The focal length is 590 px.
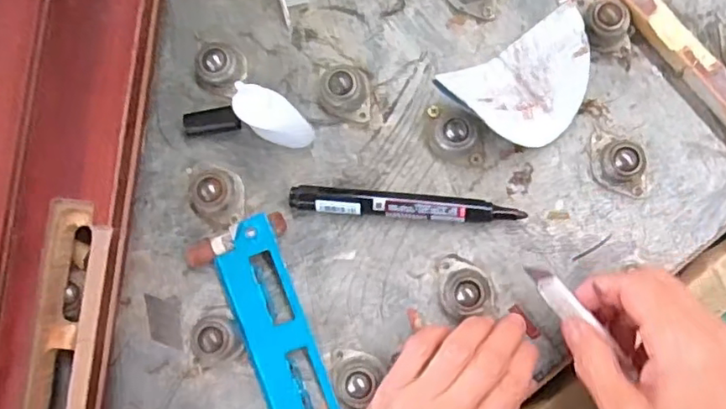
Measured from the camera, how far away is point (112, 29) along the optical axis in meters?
0.34

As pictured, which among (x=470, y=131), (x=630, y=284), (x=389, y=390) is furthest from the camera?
(x=470, y=131)

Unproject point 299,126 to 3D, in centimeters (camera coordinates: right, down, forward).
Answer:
(-3.5, -4.3, 33.1)

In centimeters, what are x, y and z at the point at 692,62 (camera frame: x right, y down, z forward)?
(19.3, -8.3, 33.2)

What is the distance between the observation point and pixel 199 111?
370 mm

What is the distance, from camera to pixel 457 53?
362 millimetres

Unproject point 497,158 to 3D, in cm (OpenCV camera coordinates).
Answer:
(8.2, -2.8, 35.2)

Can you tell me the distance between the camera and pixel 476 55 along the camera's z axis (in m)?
0.36

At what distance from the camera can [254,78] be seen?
375mm

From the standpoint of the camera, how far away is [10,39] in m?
0.34

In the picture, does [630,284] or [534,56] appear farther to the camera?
[534,56]

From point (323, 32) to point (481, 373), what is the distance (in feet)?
0.74

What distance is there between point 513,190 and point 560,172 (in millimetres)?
31

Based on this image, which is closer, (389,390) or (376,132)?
(389,390)

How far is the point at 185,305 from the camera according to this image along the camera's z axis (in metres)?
0.36

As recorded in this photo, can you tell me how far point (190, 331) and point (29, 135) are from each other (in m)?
0.14

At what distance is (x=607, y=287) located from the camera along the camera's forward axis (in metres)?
0.28

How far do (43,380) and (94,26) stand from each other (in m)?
0.20

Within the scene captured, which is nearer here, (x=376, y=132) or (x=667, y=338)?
(x=667, y=338)

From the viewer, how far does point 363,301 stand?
34.8cm

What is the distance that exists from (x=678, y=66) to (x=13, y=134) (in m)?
0.38

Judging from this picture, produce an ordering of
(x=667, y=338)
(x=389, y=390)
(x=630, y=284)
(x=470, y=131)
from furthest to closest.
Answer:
(x=470, y=131) → (x=389, y=390) → (x=630, y=284) → (x=667, y=338)
